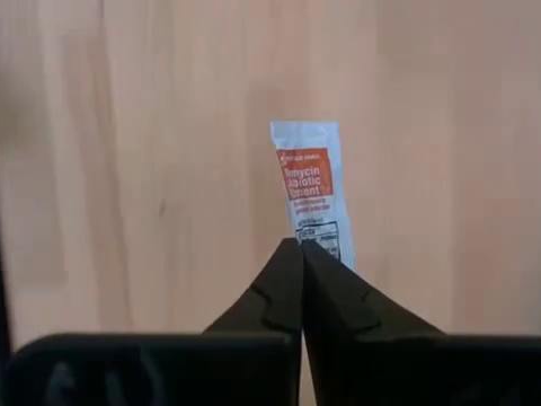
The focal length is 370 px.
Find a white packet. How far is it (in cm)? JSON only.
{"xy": [306, 140], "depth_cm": 10.9}
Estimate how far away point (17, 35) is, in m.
0.25
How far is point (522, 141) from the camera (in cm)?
24.9
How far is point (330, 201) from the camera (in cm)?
10.7
